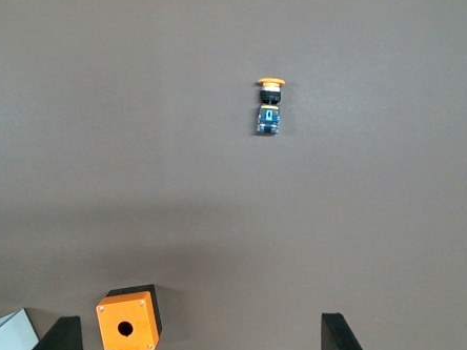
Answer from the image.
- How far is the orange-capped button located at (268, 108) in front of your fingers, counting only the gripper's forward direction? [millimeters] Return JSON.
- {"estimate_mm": 422}
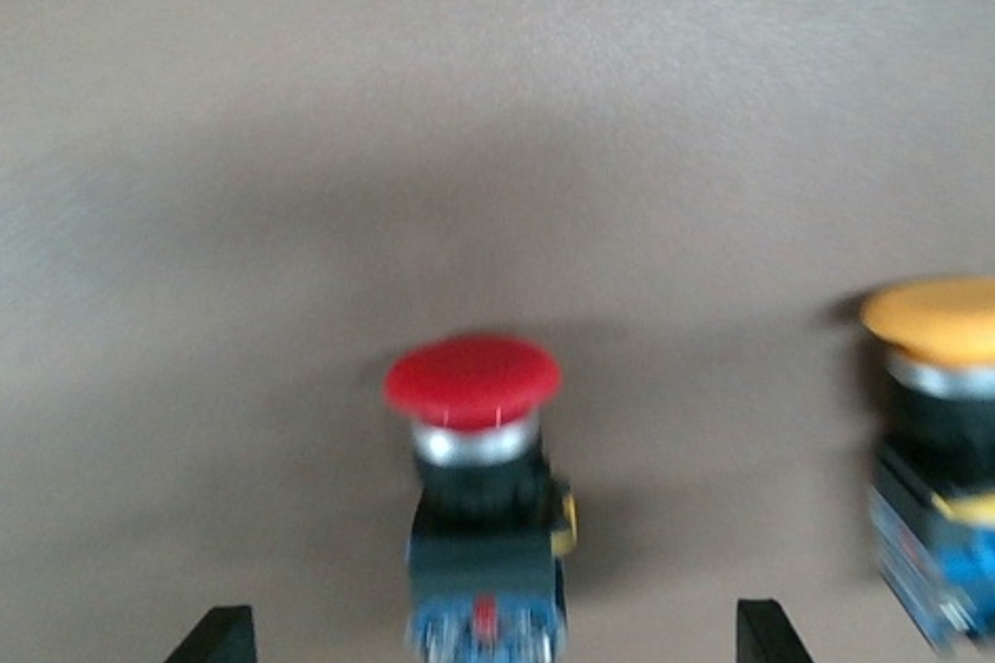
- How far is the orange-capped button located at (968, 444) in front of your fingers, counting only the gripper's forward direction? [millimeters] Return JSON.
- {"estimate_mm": 15}
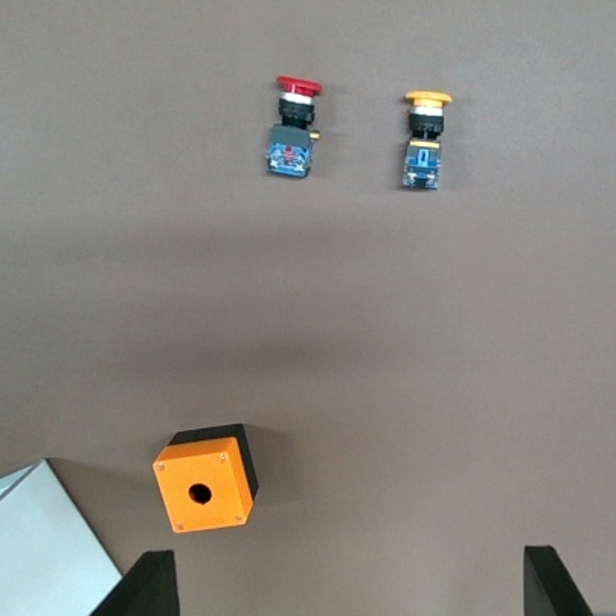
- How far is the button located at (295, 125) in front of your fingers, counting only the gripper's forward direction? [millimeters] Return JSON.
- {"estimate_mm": 355}
